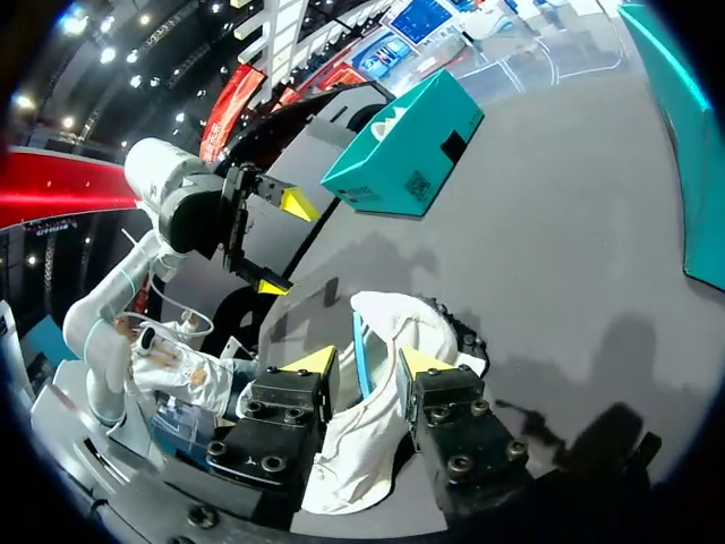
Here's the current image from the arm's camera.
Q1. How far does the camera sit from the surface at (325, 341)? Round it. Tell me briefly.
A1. Depth: 44 centimetres.

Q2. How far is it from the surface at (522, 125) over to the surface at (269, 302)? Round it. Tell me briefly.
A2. They're about 271 centimetres apart.

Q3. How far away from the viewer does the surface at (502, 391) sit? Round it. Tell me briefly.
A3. The camera is 16 centimetres from the surface at (502, 391).

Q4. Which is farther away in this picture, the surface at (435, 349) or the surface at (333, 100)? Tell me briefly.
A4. I think the surface at (333, 100).

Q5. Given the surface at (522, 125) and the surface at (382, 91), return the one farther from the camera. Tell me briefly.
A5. The surface at (382, 91), it's more distant.

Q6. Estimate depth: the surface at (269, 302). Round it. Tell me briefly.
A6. I'd say 253 centimetres.

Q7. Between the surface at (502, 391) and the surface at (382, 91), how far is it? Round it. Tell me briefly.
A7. That's roughly 328 centimetres.

